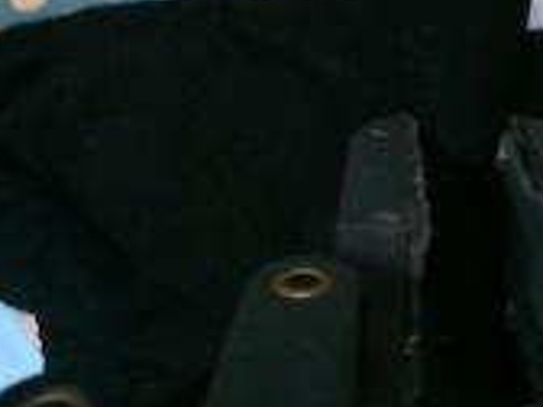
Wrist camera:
Depth of the surface at (421, 182) from the viewer? -> 0.087m
I'm trying to figure out if the surface at (479, 59) or the surface at (105, 40) is closer to the camera. Which? -> the surface at (479, 59)
Distance between the surface at (59, 221) and the surface at (105, 237) please -> 0.011m
please estimate depth for the surface at (231, 82) -> 0.168m
please estimate depth for the surface at (105, 237) -> 0.177m
In the actual world, the surface at (231, 82) is how far from the surface at (105, 40)? -> 0.033m
